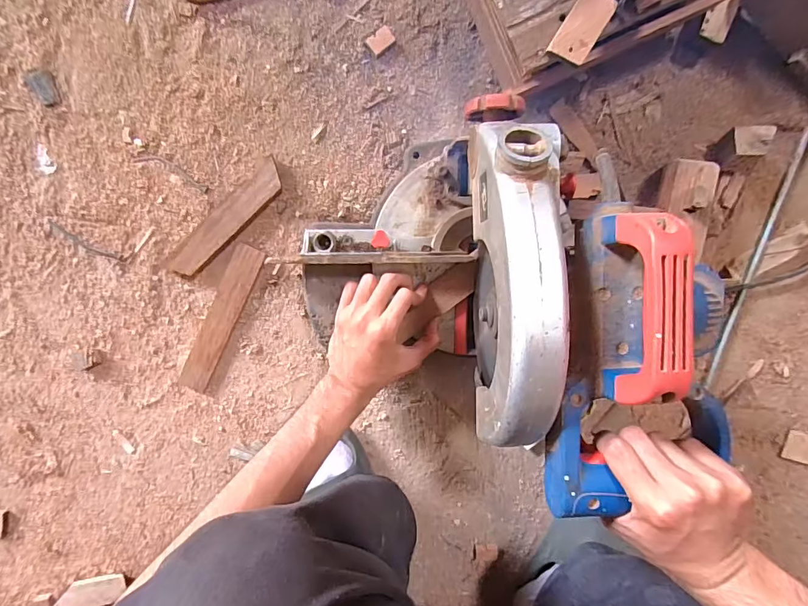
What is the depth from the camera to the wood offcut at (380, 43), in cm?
47.7
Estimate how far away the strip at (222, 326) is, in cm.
52.3
